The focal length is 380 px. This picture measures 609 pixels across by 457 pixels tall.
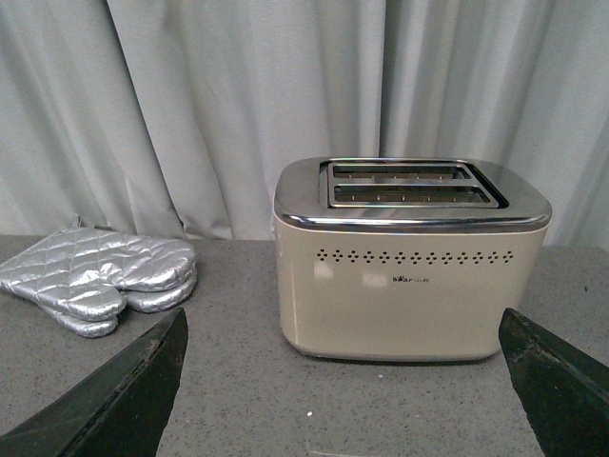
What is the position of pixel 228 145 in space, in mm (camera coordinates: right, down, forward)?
(-113, -131, 564)

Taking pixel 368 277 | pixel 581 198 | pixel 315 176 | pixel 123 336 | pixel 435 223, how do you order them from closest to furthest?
pixel 435 223, pixel 368 277, pixel 315 176, pixel 123 336, pixel 581 198

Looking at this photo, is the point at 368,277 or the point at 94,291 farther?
the point at 94,291

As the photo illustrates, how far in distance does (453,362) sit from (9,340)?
0.517 meters

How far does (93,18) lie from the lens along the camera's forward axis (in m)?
0.462

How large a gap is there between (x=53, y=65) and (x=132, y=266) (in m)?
0.291

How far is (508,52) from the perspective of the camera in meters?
0.476

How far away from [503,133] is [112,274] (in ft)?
1.918

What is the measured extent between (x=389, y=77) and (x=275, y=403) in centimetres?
43.5

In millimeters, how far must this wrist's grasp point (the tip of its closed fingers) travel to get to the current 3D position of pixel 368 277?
249

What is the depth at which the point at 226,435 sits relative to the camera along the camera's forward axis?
34.3 cm

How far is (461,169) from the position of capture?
1.375 ft

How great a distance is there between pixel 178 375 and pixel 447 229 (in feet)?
0.894

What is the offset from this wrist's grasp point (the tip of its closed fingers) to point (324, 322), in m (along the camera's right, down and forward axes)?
(0.012, 0.067, 0.278)

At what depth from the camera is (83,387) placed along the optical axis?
0.069 metres

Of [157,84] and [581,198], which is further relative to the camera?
[581,198]

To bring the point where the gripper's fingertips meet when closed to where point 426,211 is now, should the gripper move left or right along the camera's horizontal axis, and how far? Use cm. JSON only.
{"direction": "right", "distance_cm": 9.7}

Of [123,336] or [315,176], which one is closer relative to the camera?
[315,176]

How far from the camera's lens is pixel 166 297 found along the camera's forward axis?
0.481 meters

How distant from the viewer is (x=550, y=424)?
8.2 cm

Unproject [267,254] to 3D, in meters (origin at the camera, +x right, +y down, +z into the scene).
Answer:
(-0.058, 0.034, 0.592)

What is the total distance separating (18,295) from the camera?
19.06 inches

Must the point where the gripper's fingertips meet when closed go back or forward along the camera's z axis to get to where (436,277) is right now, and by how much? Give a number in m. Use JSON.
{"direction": "forward", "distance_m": 0.240}

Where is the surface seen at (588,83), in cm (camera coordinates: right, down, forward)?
(37.0, -19.5, 48.9)

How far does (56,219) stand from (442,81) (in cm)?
64.7

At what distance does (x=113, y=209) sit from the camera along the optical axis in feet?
2.032

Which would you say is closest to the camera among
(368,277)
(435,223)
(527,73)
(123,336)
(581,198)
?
(435,223)
